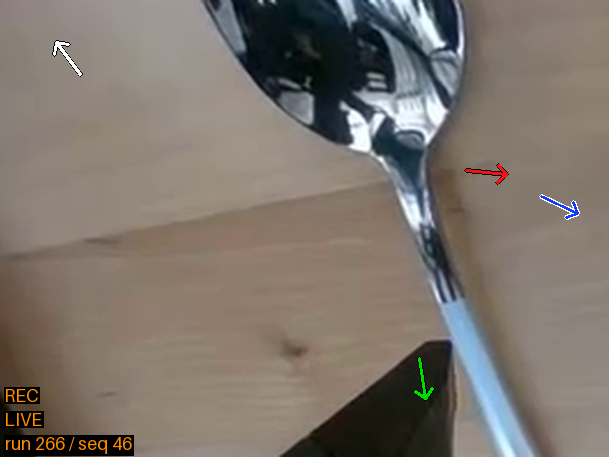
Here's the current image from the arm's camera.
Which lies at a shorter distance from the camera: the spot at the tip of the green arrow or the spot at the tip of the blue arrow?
spot at the tip of the green arrow
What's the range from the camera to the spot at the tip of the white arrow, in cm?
14.0
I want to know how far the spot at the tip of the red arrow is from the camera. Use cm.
12.0
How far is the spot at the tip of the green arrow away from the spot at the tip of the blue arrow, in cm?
5.2
